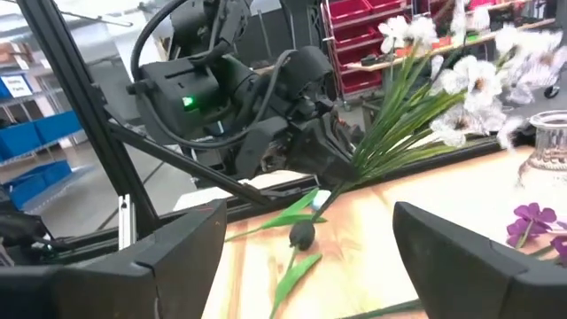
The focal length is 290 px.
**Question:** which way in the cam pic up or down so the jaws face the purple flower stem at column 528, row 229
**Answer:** down

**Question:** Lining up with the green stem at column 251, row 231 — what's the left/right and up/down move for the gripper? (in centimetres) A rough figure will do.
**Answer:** left by 7 and down by 23

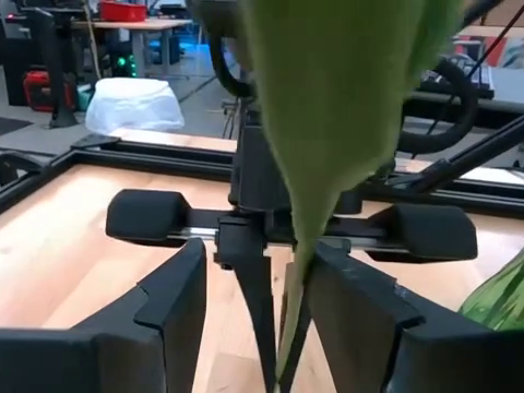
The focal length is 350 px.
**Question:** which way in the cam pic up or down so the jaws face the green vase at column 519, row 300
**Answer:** down

